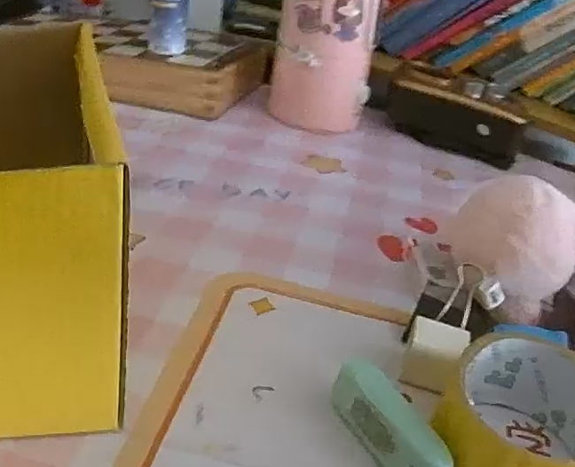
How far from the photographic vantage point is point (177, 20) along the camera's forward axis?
0.569 metres

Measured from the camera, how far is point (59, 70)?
0.370 metres

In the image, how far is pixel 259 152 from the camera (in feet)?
1.747

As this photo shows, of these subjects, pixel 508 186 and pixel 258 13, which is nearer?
pixel 508 186

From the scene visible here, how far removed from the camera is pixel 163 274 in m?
0.362

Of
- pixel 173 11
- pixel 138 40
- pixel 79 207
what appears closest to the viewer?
pixel 79 207

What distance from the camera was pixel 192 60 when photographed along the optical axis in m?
0.579

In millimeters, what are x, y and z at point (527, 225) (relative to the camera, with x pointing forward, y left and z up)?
(340, -129, 9)

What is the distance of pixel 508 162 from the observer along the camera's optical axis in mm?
609

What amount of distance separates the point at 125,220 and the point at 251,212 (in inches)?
9.24

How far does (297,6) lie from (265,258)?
266 mm

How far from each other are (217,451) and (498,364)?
13.9 centimetres

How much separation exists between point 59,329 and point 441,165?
433 millimetres

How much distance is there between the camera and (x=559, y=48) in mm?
704

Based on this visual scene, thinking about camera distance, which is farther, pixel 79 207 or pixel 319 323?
pixel 319 323

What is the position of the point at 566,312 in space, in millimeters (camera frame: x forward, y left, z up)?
(360, -163, -39)

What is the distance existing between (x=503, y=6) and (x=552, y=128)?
146 mm

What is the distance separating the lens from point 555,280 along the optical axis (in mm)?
348

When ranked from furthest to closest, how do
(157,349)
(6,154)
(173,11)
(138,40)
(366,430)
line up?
(138,40) > (173,11) > (6,154) > (157,349) > (366,430)

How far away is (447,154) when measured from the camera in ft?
2.019

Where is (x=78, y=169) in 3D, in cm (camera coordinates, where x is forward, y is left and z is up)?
(19.3, 6.2, 2.1)

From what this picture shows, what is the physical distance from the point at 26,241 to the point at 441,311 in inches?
8.81

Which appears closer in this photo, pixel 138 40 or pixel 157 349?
pixel 157 349
